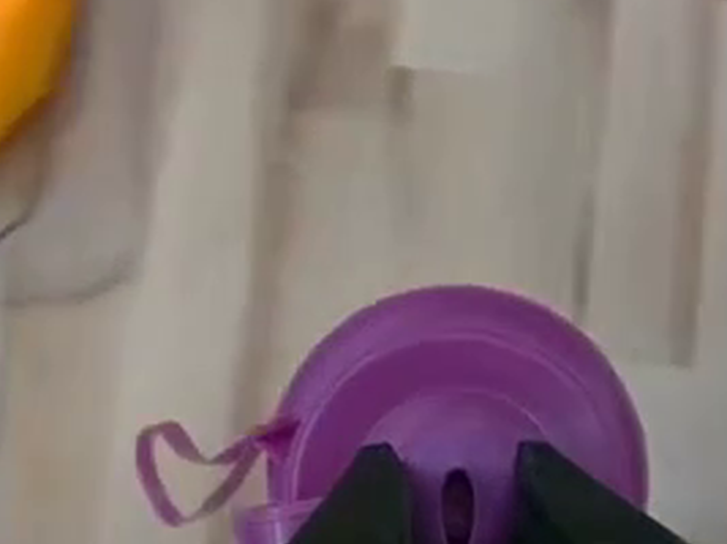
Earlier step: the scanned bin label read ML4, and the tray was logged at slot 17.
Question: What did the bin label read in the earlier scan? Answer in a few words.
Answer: ML4

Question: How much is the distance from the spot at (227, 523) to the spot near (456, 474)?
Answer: ~249mm

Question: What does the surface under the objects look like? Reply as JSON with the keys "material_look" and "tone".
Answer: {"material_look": "wood", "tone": "light"}

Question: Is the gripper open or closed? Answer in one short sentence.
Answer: The gripper is open, with a gap between its fingers.

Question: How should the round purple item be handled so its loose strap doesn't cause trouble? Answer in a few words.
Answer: Keep the strap from snagging

